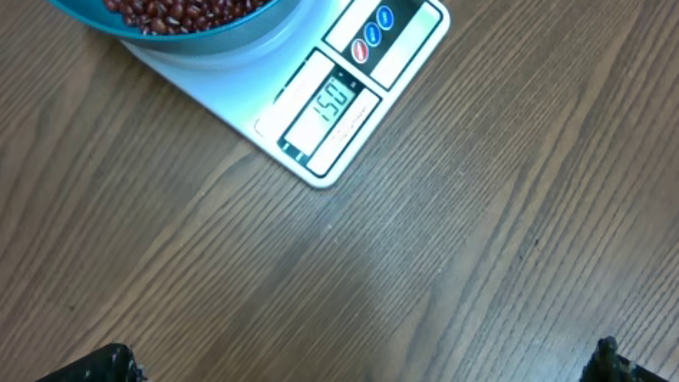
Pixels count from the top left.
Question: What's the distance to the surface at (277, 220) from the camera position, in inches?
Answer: About 12.4 in from the camera.

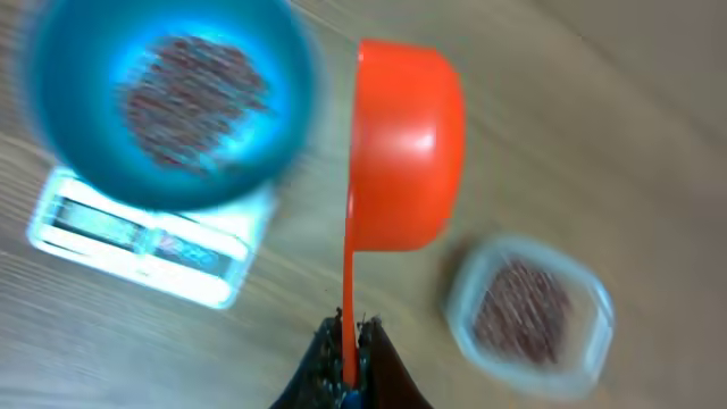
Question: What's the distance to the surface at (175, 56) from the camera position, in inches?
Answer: About 10.8 in from the camera.

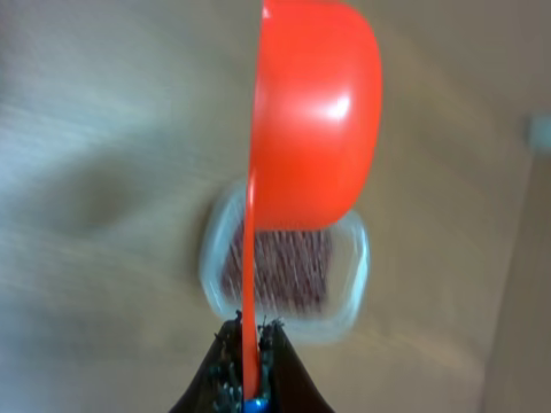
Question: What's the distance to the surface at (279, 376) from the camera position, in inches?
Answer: About 2.6 in from the camera.

